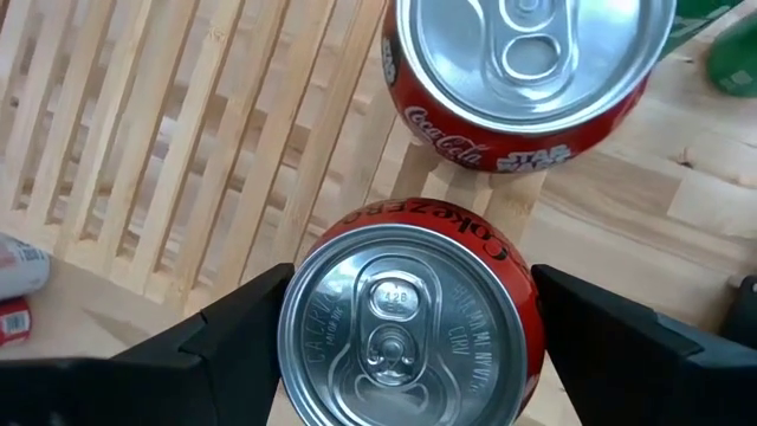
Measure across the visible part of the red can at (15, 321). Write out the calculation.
Physical size ~ 5.0 cm
Endpoints: (15, 298), (15, 343)
Size in pixels = 343 - 298 = 45 px
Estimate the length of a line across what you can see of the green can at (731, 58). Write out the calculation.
Physical size ~ 5.4 cm
Endpoints: (731, 26), (731, 95)
Size in pixels = 95 - 26 = 69 px
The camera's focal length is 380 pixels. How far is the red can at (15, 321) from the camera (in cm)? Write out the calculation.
Distance from the camera = focal length * physical size / size in pixels = 380 * 5.0 / 45 = 42.2 cm
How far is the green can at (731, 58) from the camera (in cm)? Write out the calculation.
Distance from the camera = focal length * physical size / size in pixels = 380 * 5.4 / 69 = 29.7 cm
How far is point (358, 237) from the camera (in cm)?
8.5
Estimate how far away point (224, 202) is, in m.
0.226
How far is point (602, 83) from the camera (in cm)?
7.8
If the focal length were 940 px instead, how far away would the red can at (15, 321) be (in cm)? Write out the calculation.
Distance from the camera = focal length * physical size / size in pixels = 940 * 5.0 / 45 = 104.4 cm
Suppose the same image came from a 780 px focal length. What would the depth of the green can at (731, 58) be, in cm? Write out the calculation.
Distance from the camera = focal length * physical size / size in pixels = 780 * 5.4 / 69 = 61.0 cm
